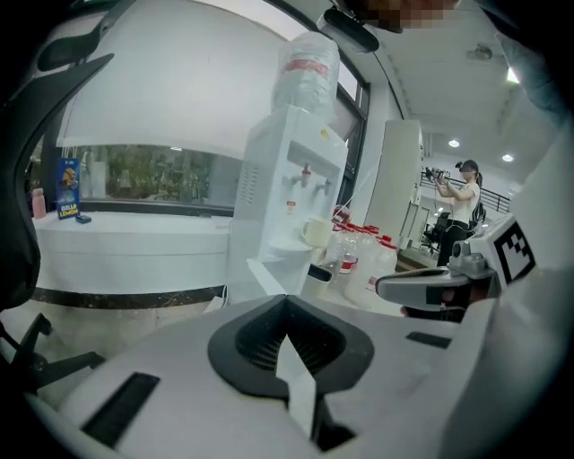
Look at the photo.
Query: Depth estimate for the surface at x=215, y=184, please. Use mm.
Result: About 788 millimeters
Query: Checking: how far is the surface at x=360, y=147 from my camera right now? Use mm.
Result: About 1429 millimeters
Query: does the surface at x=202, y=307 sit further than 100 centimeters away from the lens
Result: No
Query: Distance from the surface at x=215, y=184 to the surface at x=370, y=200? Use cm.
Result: About 154.4 centimeters
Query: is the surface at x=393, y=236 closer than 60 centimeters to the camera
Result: No
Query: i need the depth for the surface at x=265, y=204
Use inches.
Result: About 13.5 inches
